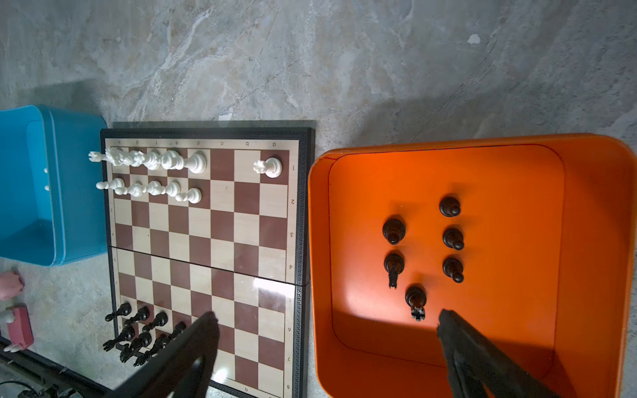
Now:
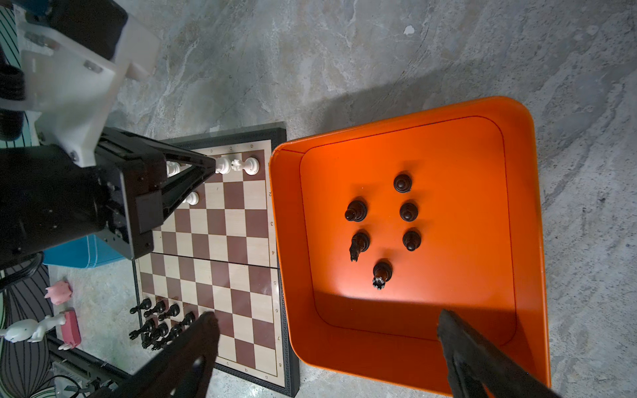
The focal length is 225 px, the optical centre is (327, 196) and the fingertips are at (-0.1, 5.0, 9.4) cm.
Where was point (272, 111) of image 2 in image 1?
[300, 107]
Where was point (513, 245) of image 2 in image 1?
[561, 283]
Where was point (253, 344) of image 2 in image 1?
[258, 363]
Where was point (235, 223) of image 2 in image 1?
[245, 229]
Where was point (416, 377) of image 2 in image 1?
out of view
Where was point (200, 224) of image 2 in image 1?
[201, 225]
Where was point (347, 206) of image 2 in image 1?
[384, 225]
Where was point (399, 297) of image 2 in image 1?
[430, 324]
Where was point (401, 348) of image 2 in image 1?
[432, 380]
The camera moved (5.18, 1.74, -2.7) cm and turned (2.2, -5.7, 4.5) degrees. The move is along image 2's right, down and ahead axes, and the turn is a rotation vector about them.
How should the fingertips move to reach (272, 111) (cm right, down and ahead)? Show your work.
Match in image 1: (300, 107)
Lens distortion: small
Without the rotation = (300, 107) rotated by (-2.2, 5.7, -4.5) degrees = (316, 119)
Shift in x = 316 - 272 = 44 px
Pixels from centre = 316 - 327 = -11 px
Depth = (focal length * move right - pixels from centre * move ahead) / shift = (225 * 5.18 - (-11) * (-2.7)) / 44 = (1165.5 - 29.7) / 44 = 1135.8 / 44 = 25.8 cm
Right of the camera ≈ -6.4 cm
Down from the camera ≈ -9.1 cm
From the fingertips = (right, down, depth) - fingertips = (-6.4, -9.1, 25.8) - (-0.1, 5.0, 9.4) = (-6.3, -14.1, 16.4) cm
Between the fingers? no
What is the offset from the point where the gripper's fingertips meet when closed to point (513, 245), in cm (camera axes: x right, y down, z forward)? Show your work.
Match in image 1: (561, 283)
Lens distortion: small
Without the rotation = (561, 283) rotated by (-2.2, 5.7, -4.5) degrees = (625, 282)
Shift in x = 625 - 513 = 112 px
Pixels from centre = 625 - 327 = 298 px
Depth = (focal length * move right - pixels from centre * move ahead) / shift = (225 * 5.18 - 298 * (-2.7)) / 112 = (1165.5 - (-804.6)) / 112 = 1970.1 / 112 = 17.6 cm
Right of the camera ≈ 14.5 cm
Down from the camera ≈ 3.7 cm
From the fingertips = (right, down, depth) - fingertips = (14.5, 3.7, 17.6) - (-0.1, 5.0, 9.4) = (14.6, -1.3, 8.2) cm
Between the fingers? no
